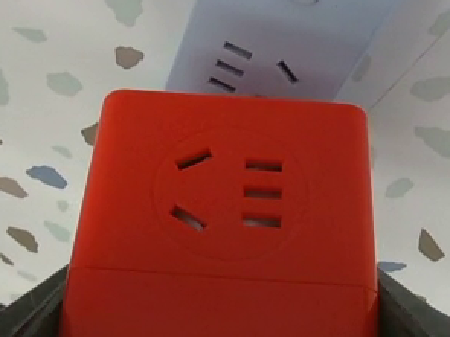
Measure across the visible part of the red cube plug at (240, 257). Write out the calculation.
Real size ~ 5.8 cm
Edge pixels: (73, 247), (375, 266)
Size in pixels = sqrt((375 - 73)**2 + (266 - 247)**2) = 303 px
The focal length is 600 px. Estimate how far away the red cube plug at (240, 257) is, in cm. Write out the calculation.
Distance = focal length * real size / size in pixels = 600 * 5.8 / 303 = 11.5 cm
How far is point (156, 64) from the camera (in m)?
0.202
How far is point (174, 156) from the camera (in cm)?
12.4
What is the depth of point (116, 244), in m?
0.115
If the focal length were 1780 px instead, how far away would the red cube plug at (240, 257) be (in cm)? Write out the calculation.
Distance = focal length * real size / size in pixels = 1780 * 5.8 / 303 = 34.1 cm
